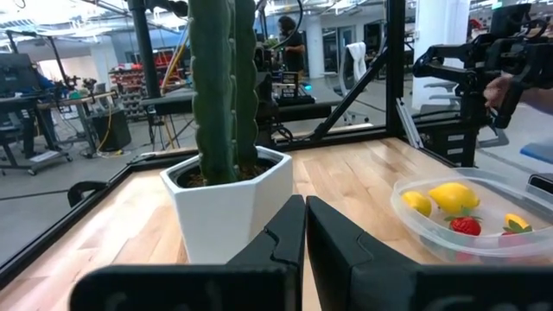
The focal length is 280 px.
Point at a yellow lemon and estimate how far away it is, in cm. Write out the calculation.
Location: (417, 201)
Endpoints: (405, 193), (430, 210)
Apparent size = √((430 − 405)² + (210 − 193)²) = 30 px
Physical size ≈ 4.1 cm
Distance = focal length × physical size / apparent size = 280 × 4.1 / 30 = 38.3 cm
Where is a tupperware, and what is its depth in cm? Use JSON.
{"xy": [510, 197], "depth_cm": 40.6}
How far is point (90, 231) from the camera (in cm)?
50.1
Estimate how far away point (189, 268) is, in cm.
3.5
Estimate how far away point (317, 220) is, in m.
0.083
